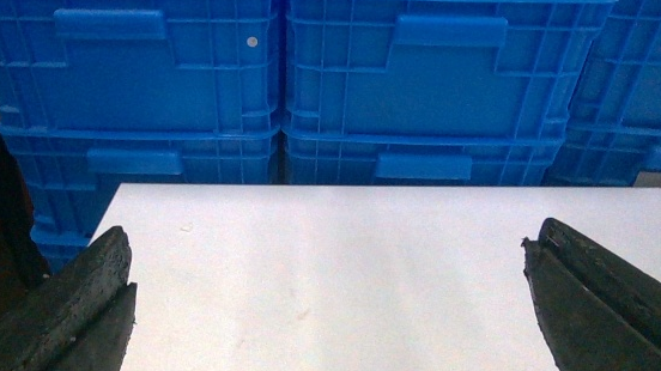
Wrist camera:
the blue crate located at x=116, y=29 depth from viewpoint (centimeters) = 45.0
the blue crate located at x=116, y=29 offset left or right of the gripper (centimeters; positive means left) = +16.9
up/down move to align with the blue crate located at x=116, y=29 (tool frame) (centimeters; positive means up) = -7.5
